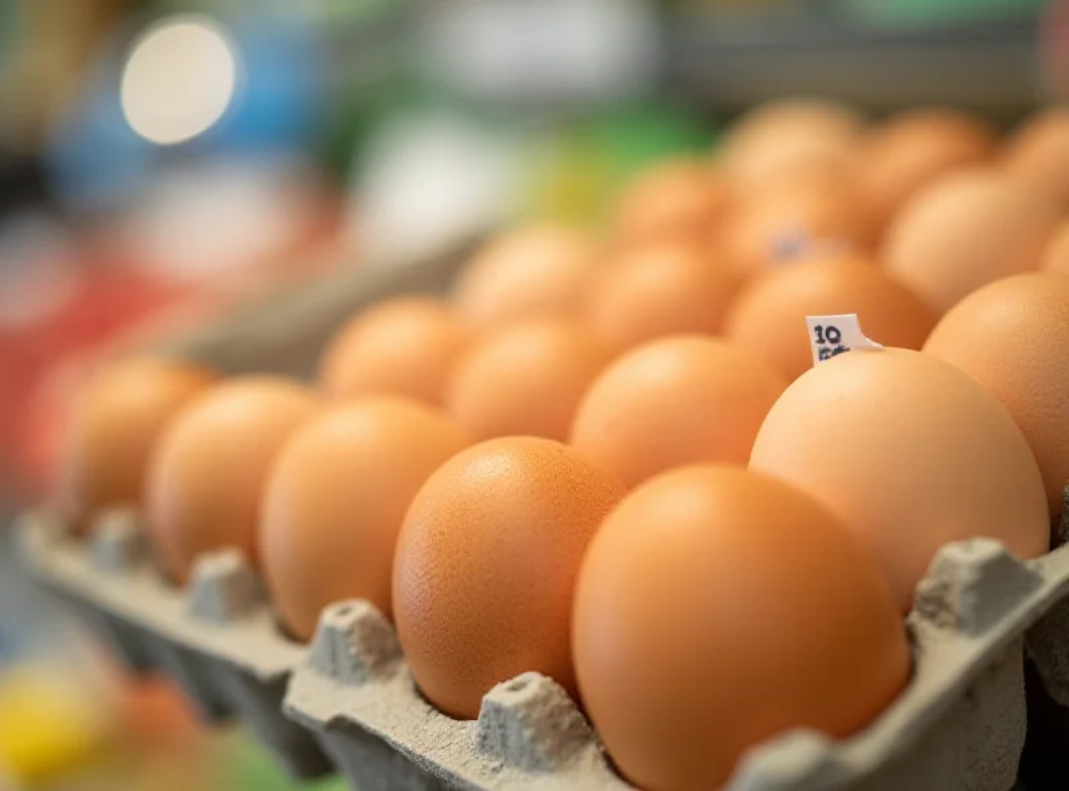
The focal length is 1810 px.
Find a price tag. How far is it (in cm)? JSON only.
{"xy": [835, 336], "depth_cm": 29.4}
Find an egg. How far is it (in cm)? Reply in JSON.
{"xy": [905, 458], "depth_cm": 26.9}
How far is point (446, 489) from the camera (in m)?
0.287
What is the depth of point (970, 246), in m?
0.347
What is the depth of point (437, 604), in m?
0.282
